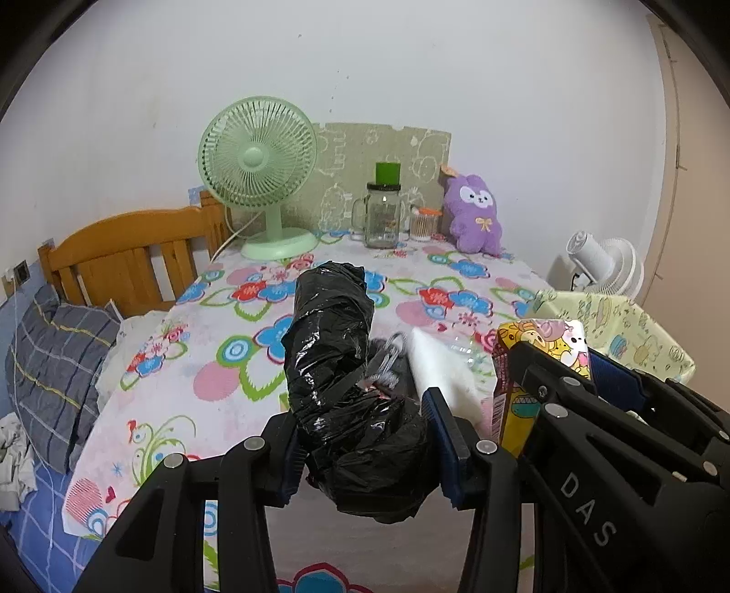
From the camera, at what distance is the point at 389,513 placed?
0.254 feet

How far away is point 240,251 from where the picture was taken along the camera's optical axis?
0.576 m

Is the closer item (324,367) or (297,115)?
(324,367)

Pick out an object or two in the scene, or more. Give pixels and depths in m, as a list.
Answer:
- black plastic bag [347, 392]: 0.090 m
- grey cloth [388, 365]: 0.223 m

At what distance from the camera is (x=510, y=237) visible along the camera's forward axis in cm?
74.6

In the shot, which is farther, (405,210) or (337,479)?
(405,210)

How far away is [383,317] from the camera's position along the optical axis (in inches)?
14.77

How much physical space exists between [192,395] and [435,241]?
1.996 ft

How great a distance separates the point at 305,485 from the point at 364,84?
0.751 meters

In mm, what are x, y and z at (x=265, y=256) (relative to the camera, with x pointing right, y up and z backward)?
(-207, 126, -534)

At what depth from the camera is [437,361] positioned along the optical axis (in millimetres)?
210

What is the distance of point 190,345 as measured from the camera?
306 mm

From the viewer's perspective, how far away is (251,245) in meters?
0.553

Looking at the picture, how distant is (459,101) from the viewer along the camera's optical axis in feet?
1.725

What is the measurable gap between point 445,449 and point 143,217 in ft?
2.853

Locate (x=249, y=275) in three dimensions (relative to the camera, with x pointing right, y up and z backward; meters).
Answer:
(-0.214, 0.077, -0.473)

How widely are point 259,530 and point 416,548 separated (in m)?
0.158

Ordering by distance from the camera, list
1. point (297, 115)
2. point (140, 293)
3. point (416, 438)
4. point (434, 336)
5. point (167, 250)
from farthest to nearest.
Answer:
point (140, 293) > point (167, 250) > point (297, 115) > point (434, 336) > point (416, 438)
